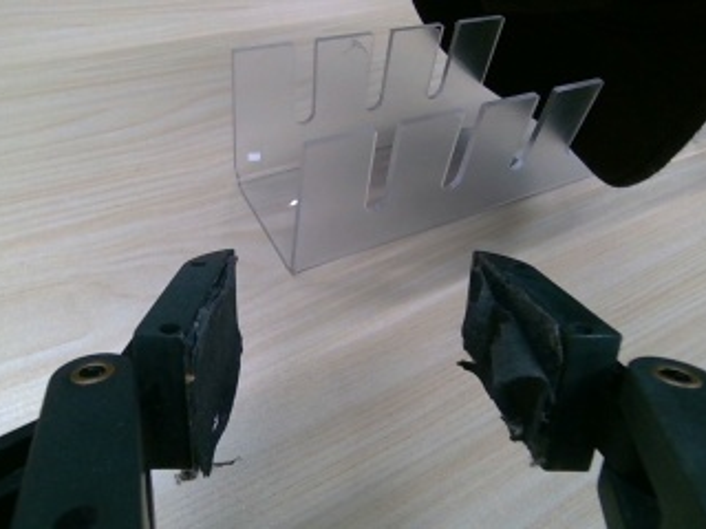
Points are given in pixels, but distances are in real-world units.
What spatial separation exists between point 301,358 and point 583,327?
0.127 m

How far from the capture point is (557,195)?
0.909 ft

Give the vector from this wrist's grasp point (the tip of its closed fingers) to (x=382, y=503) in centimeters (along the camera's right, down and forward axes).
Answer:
(0.9, 7.1, 4.4)

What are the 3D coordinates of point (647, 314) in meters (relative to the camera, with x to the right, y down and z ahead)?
(0.134, 0.023, 0.229)

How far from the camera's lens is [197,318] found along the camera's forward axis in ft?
0.249

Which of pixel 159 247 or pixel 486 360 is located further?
pixel 159 247

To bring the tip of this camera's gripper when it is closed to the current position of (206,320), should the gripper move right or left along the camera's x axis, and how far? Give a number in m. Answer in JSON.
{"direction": "left", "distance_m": 0.024}

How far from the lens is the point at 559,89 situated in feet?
0.671

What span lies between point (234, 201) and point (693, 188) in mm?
267

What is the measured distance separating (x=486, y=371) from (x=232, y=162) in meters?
0.198

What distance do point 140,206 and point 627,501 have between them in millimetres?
219

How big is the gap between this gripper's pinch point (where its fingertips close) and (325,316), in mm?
90

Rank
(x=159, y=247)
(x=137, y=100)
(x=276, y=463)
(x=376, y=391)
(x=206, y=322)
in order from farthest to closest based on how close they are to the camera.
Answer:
(x=137, y=100) → (x=159, y=247) → (x=376, y=391) → (x=276, y=463) → (x=206, y=322)

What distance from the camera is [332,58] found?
21.0 cm

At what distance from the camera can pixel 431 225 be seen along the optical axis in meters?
0.242

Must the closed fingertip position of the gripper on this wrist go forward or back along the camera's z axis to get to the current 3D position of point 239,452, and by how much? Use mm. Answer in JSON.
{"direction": "forward", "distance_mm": 46}

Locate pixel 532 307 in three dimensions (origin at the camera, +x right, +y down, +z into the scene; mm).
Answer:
(31, 7, 85)

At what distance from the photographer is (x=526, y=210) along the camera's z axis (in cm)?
26.5

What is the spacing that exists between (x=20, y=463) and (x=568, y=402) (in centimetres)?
8.1

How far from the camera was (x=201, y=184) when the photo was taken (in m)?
0.241

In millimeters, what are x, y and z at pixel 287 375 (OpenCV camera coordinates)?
(-25, 42, 181)

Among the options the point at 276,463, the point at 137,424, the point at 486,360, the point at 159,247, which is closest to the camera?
the point at 137,424

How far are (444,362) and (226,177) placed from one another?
14.3 centimetres

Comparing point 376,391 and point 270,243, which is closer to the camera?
point 376,391

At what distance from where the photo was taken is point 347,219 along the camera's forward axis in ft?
0.660

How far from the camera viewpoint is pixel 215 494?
0.150 meters

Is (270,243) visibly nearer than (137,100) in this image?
Yes
